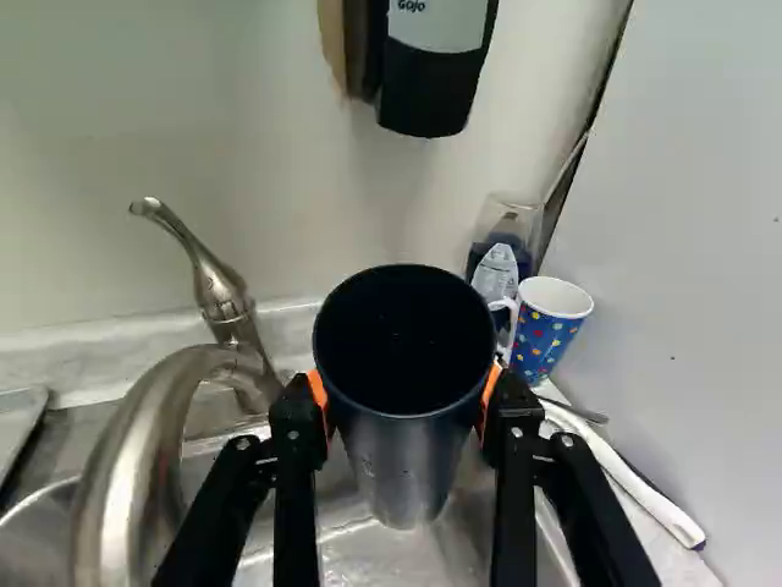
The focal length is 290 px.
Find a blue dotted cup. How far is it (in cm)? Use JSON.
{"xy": [550, 308], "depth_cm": 35.4}
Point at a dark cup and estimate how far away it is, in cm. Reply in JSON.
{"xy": [403, 336], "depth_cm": 16.2}
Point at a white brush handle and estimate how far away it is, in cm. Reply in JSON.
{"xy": [666, 513], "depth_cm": 28.2}
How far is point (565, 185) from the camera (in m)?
0.40
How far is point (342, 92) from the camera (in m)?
0.30
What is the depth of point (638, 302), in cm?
31.0
